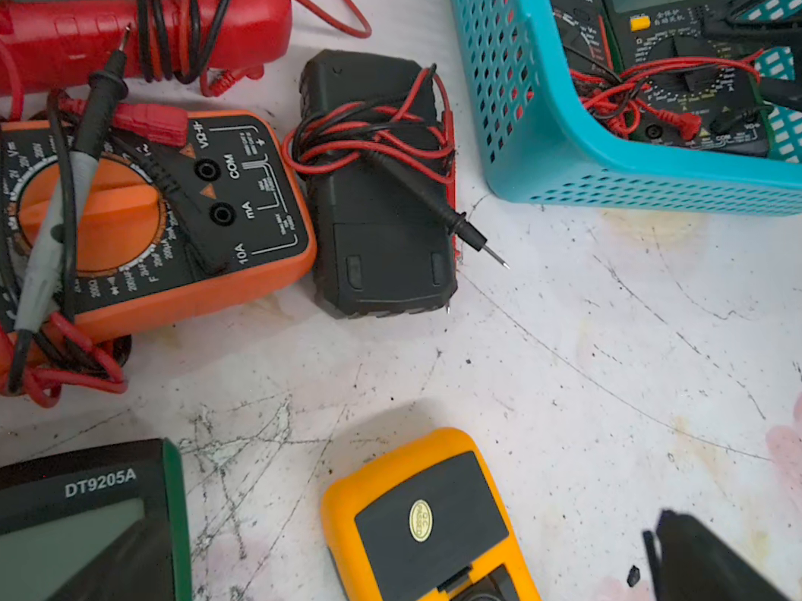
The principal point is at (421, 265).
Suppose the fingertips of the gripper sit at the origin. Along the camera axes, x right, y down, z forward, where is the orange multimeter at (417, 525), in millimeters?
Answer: (1, 44, 98)
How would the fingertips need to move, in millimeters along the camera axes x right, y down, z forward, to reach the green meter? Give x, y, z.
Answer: (-119, 39, 57)
